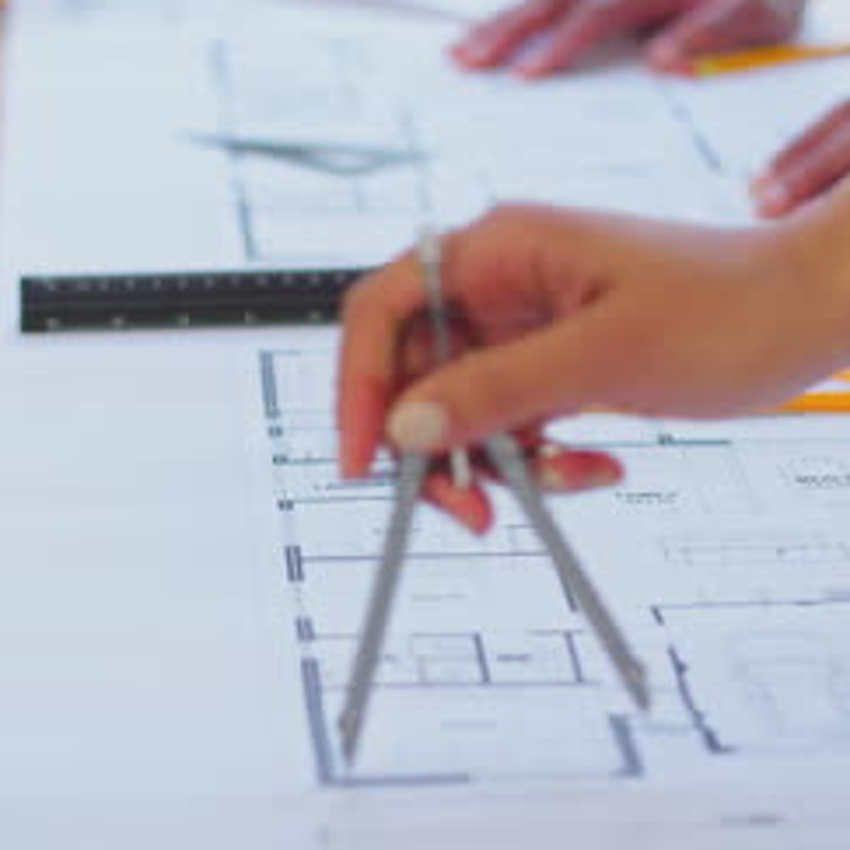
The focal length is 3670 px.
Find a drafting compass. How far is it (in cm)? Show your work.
Pixel: (404, 526)
Edges: (355, 757), (431, 239)
Span in the image = sqrt((431 - 355)^2 + (757 - 239)^2) = 524 px
True span: about 16.0 cm
Distance from the camera = focal length * true span / span in the image = 3670 * 16.0 / 524 = 112.1 cm
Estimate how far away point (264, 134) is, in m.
1.584
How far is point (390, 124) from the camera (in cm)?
160.0
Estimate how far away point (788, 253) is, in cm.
115.0
